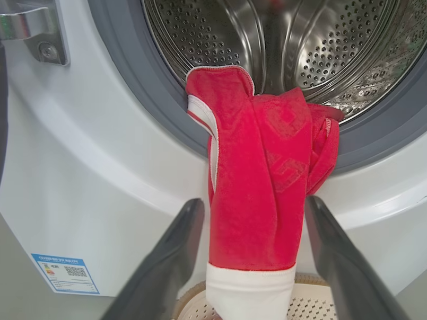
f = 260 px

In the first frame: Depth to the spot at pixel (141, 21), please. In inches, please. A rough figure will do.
Around 9 in.
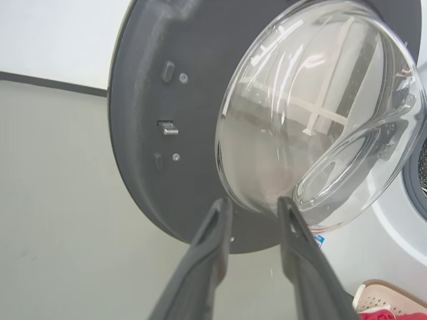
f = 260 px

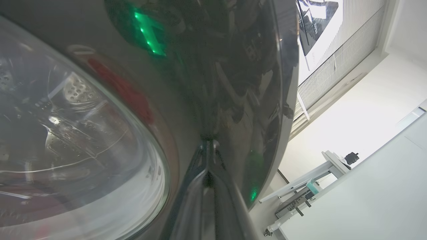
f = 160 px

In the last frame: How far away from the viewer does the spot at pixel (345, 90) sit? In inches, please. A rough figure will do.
Around 83 in.
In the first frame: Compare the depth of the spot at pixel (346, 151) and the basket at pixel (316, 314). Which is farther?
The basket at pixel (316, 314).
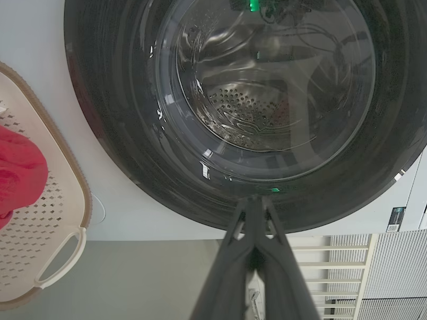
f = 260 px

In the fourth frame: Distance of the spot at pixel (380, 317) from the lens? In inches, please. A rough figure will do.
Around 73 in.
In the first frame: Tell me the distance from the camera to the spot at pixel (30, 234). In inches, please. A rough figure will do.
Around 14 in.
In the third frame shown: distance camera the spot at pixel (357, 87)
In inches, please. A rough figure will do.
Around 79 in.
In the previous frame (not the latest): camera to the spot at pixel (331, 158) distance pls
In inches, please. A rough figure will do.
Around 48 in.
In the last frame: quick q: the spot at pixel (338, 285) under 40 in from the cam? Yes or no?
No.
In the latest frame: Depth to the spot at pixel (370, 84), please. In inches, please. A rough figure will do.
Around 13 in.
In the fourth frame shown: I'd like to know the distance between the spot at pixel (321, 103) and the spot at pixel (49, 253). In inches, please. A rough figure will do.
Around 20 in.
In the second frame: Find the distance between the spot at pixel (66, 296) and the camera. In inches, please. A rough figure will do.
Around 21 in.
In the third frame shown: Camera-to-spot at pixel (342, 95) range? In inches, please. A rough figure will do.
Around 83 in.
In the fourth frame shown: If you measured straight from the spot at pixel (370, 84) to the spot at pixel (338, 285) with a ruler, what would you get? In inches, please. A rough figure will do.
Around 81 in.
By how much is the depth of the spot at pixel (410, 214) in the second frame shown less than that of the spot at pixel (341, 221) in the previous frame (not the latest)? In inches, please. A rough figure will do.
21 in.
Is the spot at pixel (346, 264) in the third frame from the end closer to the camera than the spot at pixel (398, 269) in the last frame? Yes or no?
Yes.
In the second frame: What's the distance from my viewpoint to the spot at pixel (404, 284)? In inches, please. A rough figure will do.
Around 20 in.
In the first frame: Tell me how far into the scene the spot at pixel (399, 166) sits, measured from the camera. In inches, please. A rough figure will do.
Around 10 in.
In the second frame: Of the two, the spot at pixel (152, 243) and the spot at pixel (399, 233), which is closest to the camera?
The spot at pixel (399, 233).
